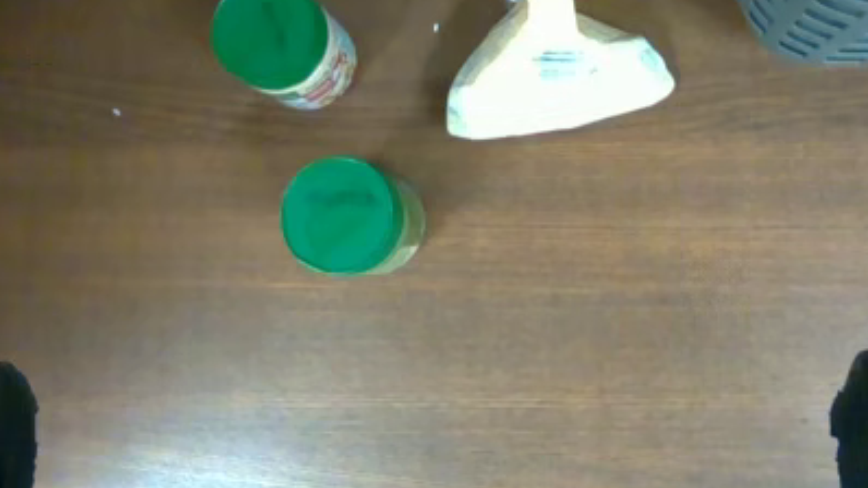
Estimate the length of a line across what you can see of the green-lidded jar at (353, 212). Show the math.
Physical span ≈ 6.2 cm
Opposite edges: (353, 160), (353, 273)
Span in pixels = 273 − 160 = 113 px
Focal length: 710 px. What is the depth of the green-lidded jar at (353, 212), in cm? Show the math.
Distance = focal length × physical span ÷ span in pixels = 710 × 6.2 ÷ 113 = 39.0 cm
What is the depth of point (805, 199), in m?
0.432
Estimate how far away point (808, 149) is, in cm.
43.7
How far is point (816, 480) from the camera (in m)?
0.407
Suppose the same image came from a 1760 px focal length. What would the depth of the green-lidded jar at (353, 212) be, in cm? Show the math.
Distance = focal length × physical span ÷ span in pixels = 1760 × 6.2 ÷ 113 = 96.6 cm
